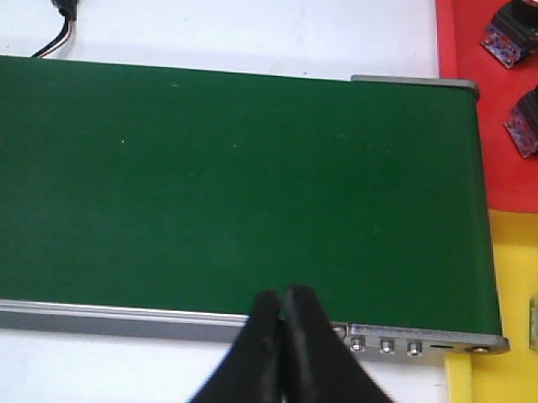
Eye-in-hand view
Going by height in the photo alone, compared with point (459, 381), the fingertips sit higher.
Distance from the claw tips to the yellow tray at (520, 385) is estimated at 25.9 centimetres.
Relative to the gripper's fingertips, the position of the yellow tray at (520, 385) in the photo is lower.
